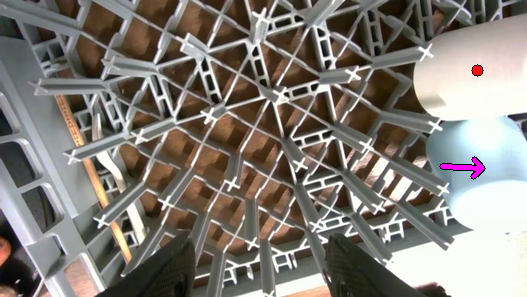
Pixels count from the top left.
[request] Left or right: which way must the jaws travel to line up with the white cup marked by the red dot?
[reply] right
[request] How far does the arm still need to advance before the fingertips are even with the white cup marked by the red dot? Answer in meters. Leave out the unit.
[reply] 0.121
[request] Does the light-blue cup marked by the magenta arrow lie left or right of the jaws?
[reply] right
